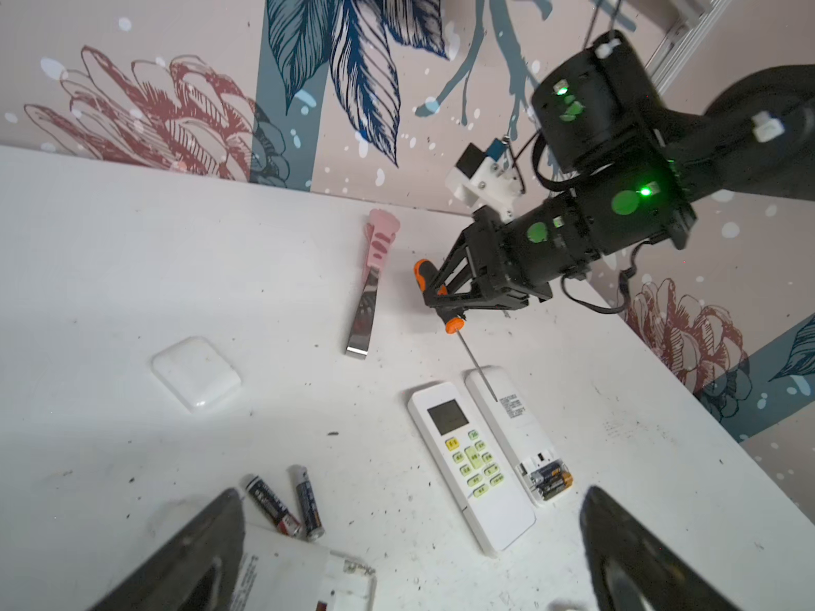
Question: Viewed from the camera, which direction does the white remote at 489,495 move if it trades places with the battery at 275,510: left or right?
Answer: Left

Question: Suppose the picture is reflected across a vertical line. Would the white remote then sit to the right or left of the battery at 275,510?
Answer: Left

